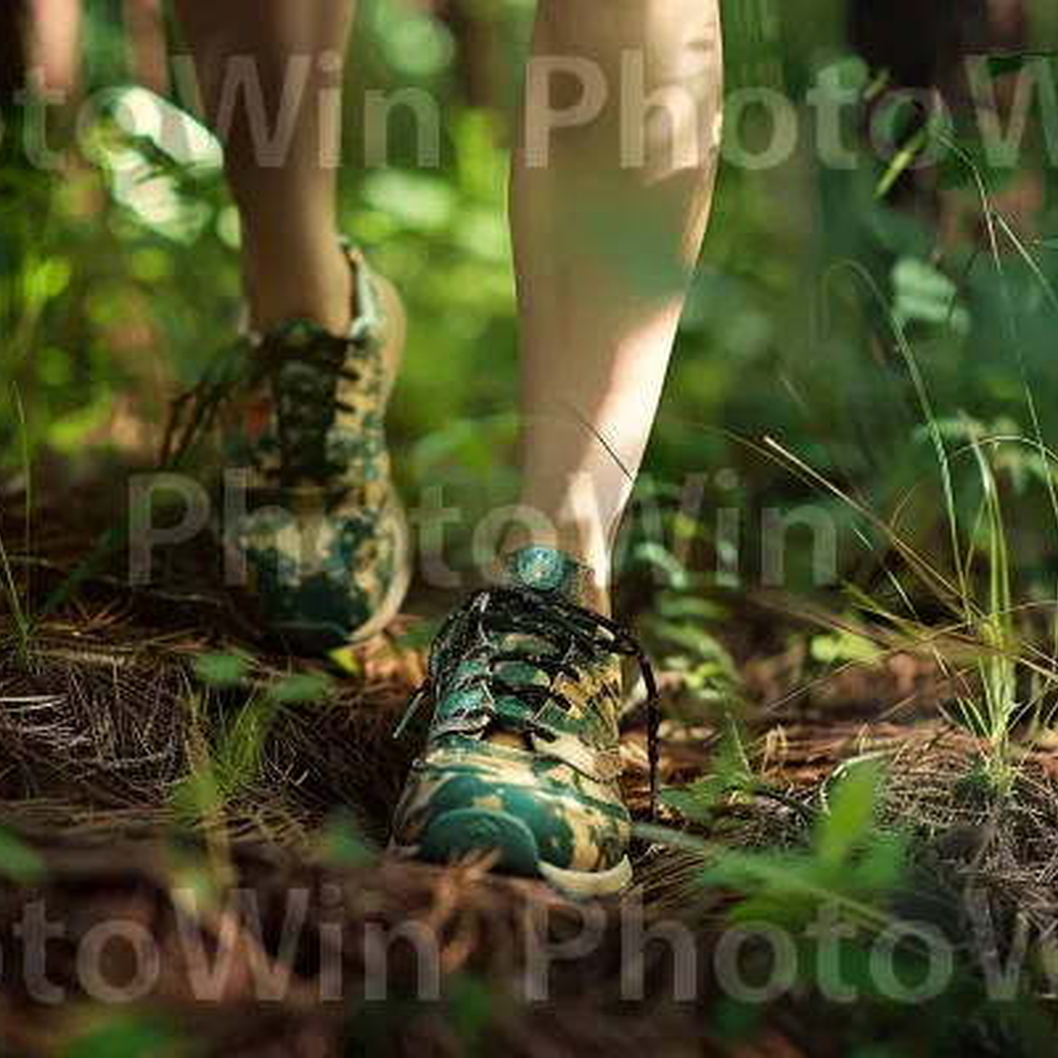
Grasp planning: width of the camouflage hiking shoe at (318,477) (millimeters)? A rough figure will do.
89
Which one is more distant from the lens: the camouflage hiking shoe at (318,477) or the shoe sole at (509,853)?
camouflage hiking shoe
